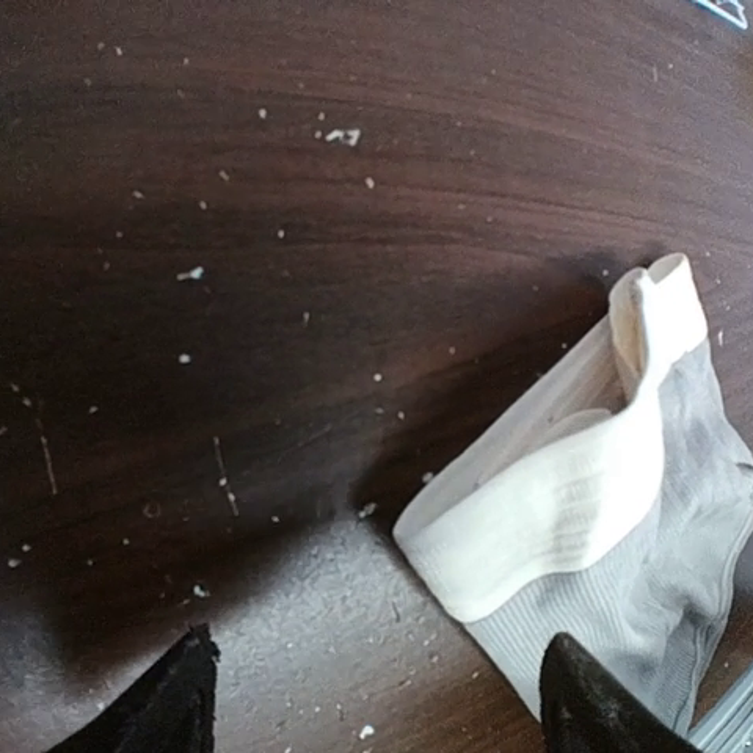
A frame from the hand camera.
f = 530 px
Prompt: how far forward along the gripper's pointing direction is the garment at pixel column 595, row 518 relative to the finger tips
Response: The garment at pixel column 595, row 518: 3.0 centimetres.

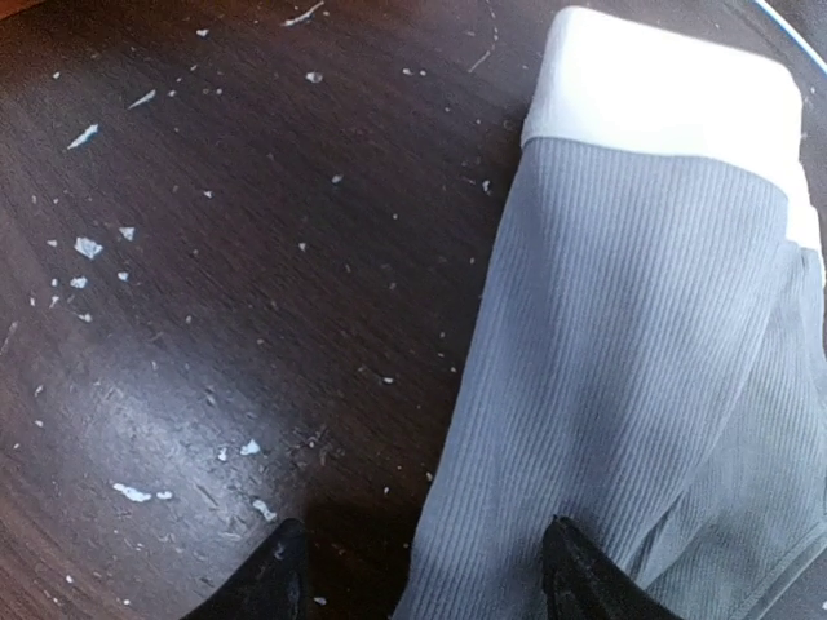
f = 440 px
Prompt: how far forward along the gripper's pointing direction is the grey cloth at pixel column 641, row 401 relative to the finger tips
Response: The grey cloth: 0.7 centimetres.

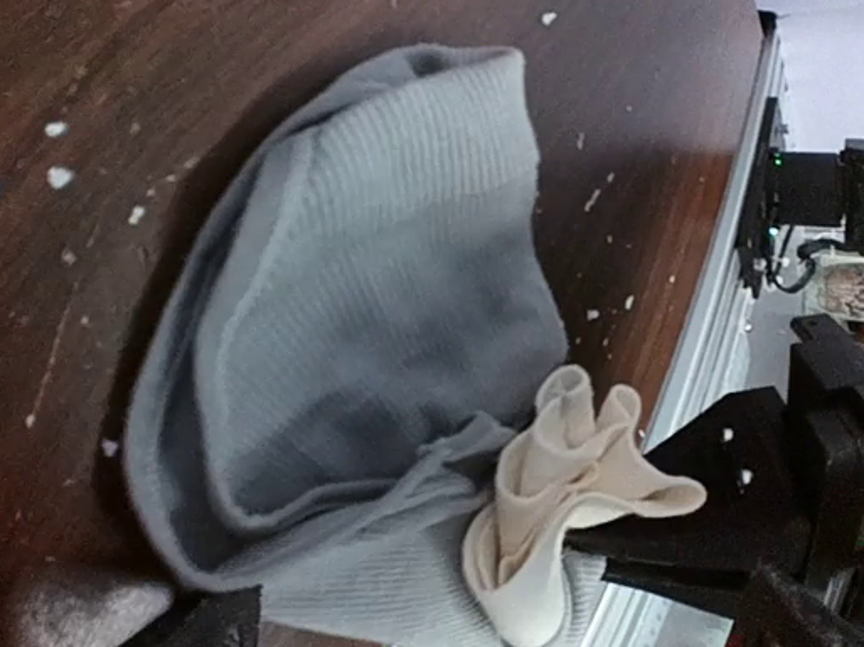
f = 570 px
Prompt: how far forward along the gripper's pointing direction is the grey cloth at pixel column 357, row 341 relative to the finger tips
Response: The grey cloth: 3.5 centimetres.

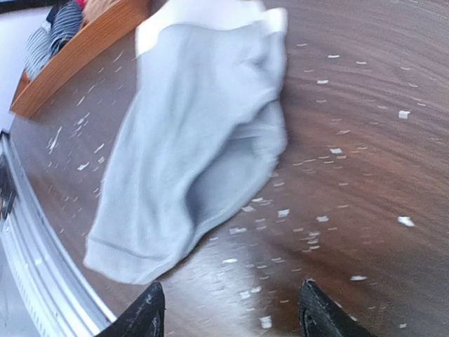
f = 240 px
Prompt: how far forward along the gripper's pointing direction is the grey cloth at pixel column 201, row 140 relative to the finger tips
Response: The grey cloth at pixel column 201, row 140: 8.8 centimetres.

